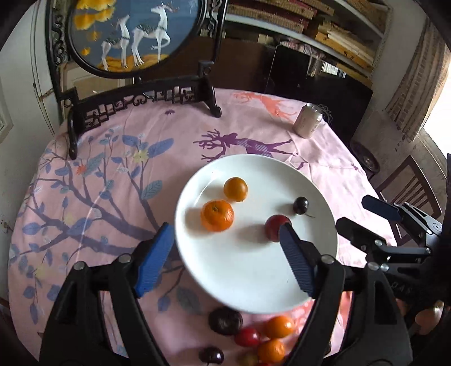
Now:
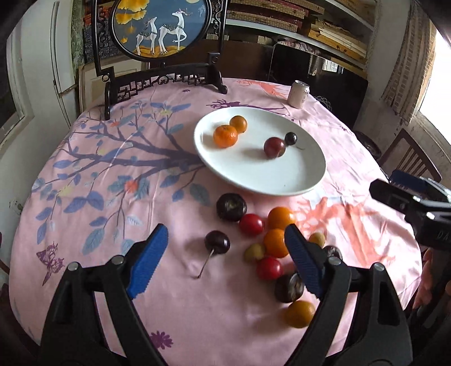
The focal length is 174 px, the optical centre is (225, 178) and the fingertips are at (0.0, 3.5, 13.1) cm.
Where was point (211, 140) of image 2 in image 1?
[198, 219]
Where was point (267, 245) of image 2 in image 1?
[261, 357]
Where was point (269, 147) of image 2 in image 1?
[271, 230]
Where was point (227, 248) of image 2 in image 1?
[221, 361]
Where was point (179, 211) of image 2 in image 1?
[168, 323]
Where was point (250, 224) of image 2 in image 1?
[245, 339]
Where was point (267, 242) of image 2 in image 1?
[261, 355]
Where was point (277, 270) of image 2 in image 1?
out of view
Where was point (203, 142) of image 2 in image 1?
[187, 223]
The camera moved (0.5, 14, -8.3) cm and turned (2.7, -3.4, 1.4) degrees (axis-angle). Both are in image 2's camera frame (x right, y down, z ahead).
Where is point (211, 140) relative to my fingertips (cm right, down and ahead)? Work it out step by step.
Match in image 1: (198, 219)
Lens distortion: small
Without the rotation = (198, 219) rotated by (-2.7, 3.4, -1.4) degrees = (209, 228)
Parallax in y = 228 − 140 = 88 px
Pixels from centre = 228 − 178 = 50 px
Depth = (focal length × move down − pixels from centre × move ahead) / parallax = (174 × 14 − 50 × (-8.3)) / 88 = (2436 − (-415)) / 88 = 2851 / 88 = 32.4 cm
Right of the camera = (x − centre x) × depth / focal length = (211 − 225) × 32.4 / 174 = -2.6 cm
Down from the camera = (y − centre y) × depth / focal length = (140 − 178) × 32.4 / 174 = -7.1 cm
From the fingertips = (right, down, depth) − fingertips = (-2.6, -7.1, 32.4) − (0.0, 3.5, 13.1) = (-2.6, -10.6, 19.3) cm
Between the fingers? no
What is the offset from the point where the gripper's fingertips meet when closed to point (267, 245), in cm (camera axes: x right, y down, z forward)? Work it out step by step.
Match in image 1: (261, 357)
Lens distortion: too large to triangulate
Depth by eye ≈ 18.6 cm
Right of the camera ≈ 4.8 cm
Down from the camera ≈ 7.7 cm
From the fingertips = (right, down, depth) − fingertips = (4.8, 7.7, 18.6) − (0.0, 3.5, 13.1) = (4.8, 4.2, 5.5) cm
Between the fingers? no
